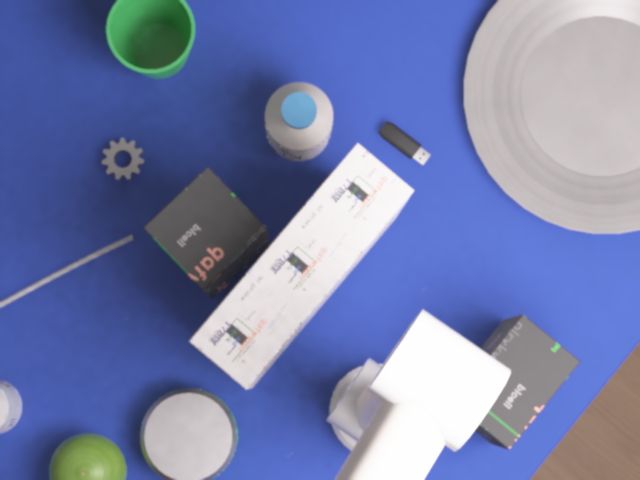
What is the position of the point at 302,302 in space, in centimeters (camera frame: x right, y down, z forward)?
(-1.3, 4.8, 154.6)

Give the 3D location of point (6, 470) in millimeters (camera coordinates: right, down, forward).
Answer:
(-280, 206, 1808)

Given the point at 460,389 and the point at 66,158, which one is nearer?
the point at 460,389

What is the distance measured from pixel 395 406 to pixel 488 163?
561 mm

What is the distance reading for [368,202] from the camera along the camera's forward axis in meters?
1.55

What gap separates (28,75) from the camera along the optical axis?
1833 mm

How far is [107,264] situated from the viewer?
5.979ft

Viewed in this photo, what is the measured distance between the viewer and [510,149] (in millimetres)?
1823

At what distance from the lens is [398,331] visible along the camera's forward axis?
5.979 ft

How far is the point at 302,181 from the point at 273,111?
0.12m

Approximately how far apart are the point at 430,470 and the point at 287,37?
1.349 feet

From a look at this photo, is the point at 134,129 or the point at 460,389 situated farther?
the point at 134,129

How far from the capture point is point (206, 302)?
1821 millimetres

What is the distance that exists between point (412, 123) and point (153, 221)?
1.030ft

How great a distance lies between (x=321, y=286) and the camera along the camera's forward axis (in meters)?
1.55

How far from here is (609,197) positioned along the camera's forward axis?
1823 millimetres

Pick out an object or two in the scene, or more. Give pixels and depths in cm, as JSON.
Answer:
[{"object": "box", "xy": [209, 233], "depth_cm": 162.8}, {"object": "plug", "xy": [403, 142], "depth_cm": 182.4}]
